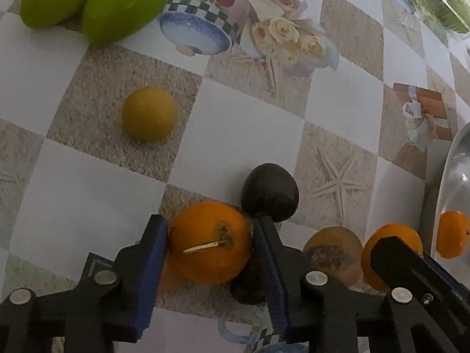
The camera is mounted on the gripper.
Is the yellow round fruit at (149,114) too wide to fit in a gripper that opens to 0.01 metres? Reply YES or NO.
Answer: YES
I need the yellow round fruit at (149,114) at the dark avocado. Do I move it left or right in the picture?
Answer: right
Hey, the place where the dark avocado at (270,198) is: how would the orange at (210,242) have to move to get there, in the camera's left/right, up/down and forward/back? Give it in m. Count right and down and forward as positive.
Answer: (+0.028, -0.014, +0.021)
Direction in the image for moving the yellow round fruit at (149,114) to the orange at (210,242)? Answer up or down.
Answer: down
